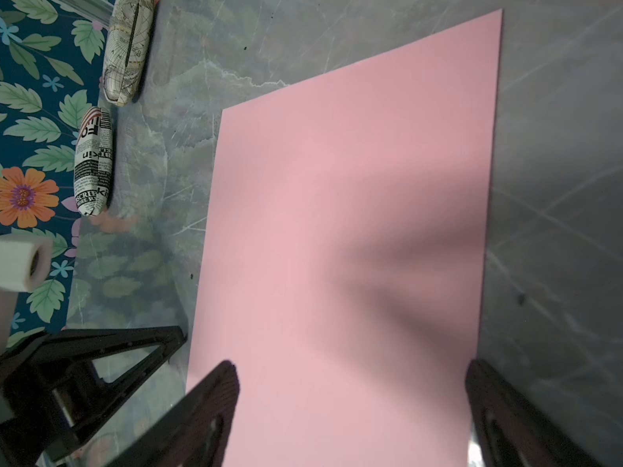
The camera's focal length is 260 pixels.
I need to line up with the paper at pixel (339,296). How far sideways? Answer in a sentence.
I need to move sideways to line up with the paper at pixel (339,296), and the move is 4 mm left.
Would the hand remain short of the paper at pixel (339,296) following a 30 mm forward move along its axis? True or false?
true
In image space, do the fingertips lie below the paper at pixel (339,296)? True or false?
True.
